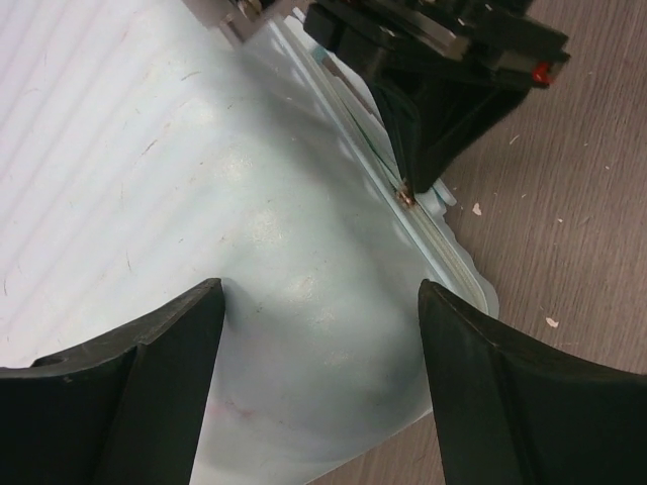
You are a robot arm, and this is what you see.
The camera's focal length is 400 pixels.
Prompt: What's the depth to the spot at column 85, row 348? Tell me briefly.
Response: The camera sees the spot at column 85, row 348 at a depth of 84 mm.

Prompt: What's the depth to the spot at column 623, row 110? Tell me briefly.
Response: The camera sees the spot at column 623, row 110 at a depth of 292 mm.

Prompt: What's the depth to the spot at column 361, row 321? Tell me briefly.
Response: The camera sees the spot at column 361, row 321 at a depth of 137 mm.

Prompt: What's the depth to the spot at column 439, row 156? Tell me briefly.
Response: The camera sees the spot at column 439, row 156 at a depth of 206 mm.

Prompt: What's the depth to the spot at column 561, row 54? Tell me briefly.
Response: The camera sees the spot at column 561, row 54 at a depth of 156 mm.

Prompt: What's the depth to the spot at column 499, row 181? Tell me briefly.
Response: The camera sees the spot at column 499, row 181 at a depth of 331 mm.

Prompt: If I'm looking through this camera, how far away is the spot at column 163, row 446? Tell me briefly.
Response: Measured from the camera, the spot at column 163, row 446 is 94 mm away.

